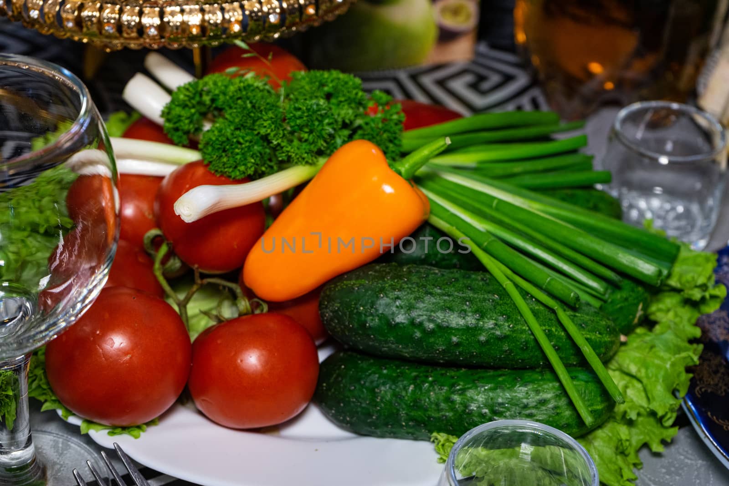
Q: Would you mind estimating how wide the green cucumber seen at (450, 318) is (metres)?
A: 0.040 metres
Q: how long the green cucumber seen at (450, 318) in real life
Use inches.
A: 5.2 inches
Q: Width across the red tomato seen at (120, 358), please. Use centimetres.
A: 6.1 centimetres
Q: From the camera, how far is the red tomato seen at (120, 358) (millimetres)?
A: 457 millimetres
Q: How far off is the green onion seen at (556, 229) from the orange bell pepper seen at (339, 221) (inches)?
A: 4.0 inches
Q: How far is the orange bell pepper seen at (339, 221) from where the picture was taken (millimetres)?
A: 499 millimetres
